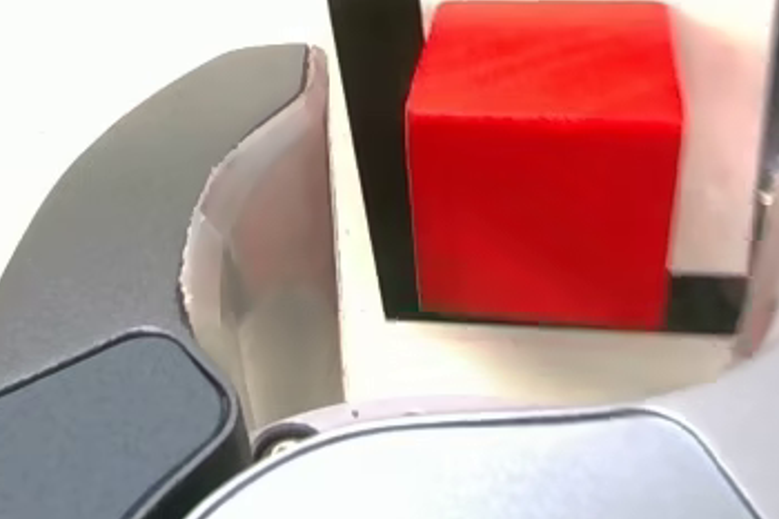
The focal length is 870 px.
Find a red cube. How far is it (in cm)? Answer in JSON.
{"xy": [544, 116], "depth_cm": 12.7}
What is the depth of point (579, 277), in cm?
13.9
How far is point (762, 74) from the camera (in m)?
0.15
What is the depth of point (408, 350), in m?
0.21
